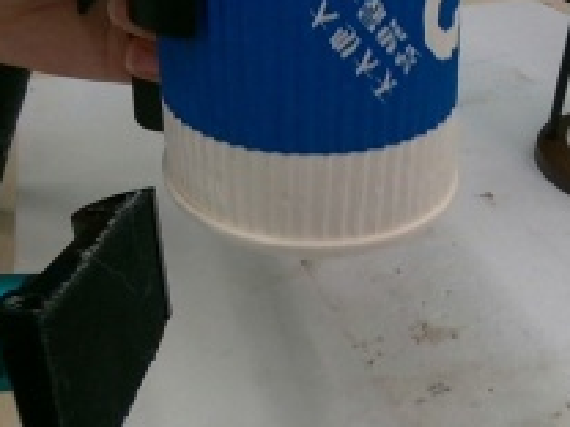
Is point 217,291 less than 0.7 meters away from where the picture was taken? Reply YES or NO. YES.
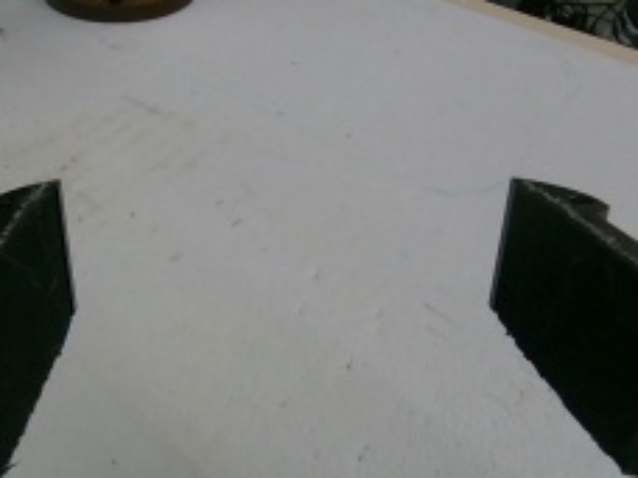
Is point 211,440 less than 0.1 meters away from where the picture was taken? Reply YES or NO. NO.
